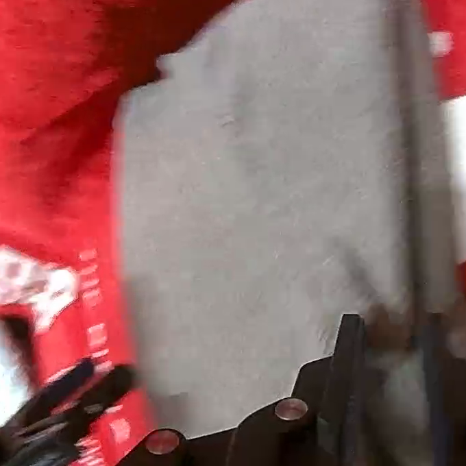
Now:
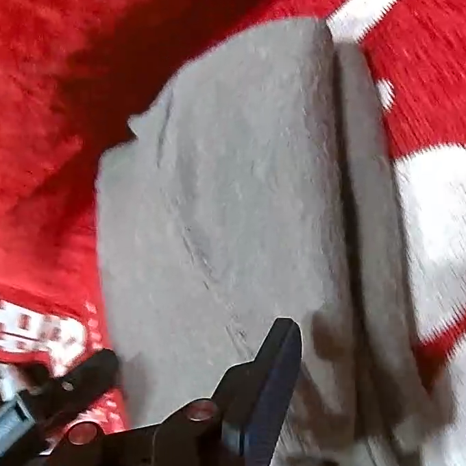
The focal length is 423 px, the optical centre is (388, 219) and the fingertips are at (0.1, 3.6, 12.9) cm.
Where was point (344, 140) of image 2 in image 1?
[404, 82]
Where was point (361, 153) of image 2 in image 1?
[420, 93]
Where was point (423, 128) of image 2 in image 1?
out of view
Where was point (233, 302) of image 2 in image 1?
[289, 240]
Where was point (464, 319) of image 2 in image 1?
out of view
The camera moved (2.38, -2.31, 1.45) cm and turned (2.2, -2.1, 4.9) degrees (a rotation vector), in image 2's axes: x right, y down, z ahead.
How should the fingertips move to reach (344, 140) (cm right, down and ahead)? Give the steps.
In image 1: (404, 82)
Lens distortion: small
With the camera's turn undone = (404, 82) rotated by (-2.2, 2.1, -4.9) degrees = (408, 98)
Shift in x = 408 − 344 = 64 px
Pixels from centre = 408 − 388 = 20 px
Depth = (focal length × move right − pixels from centre × move ahead) / shift = (423 × 2.38 − 20 × 1.45) / 64 = (1006.74 − 29) / 64 = 977.74 / 64 = 15.3 cm
Right of the camera = (x − centre x) × depth / focal length = (344 − 388) × 15.3 / 423 = -1.6 cm
Down from the camera = (y − centre y) × depth / focal length = (140 − 219) × 15.3 / 423 = -2.9 cm
From the fingertips = (right, down, depth) − fingertips = (-1.6, -2.9, 15.3) − (0.1, 3.6, 12.9) = (-1.7, -6.5, 2.4) cm
Would the fingertips close on that exact spot? no
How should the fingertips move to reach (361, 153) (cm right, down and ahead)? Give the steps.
In image 1: (420, 93)
Lens distortion: small
With the camera's turn undone = (420, 93) rotated by (-2.2, 2.1, -4.9) degrees = (425, 107)
Shift in x = 425 − 361 = 64 px
Pixels from centre = 425 − 388 = 37 px
Depth = (focal length × move right − pixels from centre × move ahead) / shift = (423 × 2.38 − 37 × 1.45) / 64 = (1006.74 − 53.65) / 64 = 953.09 / 64 = 14.9 cm
Right of the camera = (x − centre x) × depth / focal length = (361 − 388) × 14.9 / 423 = -1.0 cm
Down from the camera = (y − centre y) × depth / focal length = (153 − 219) × 14.9 / 423 = -2.3 cm
From the fingertips = (right, down, depth) − fingertips = (-1.0, -2.3, 14.9) − (0.1, 3.6, 12.9) = (-1.1, -5.9, 2.0) cm
Would the fingertips close on that exact spot? no
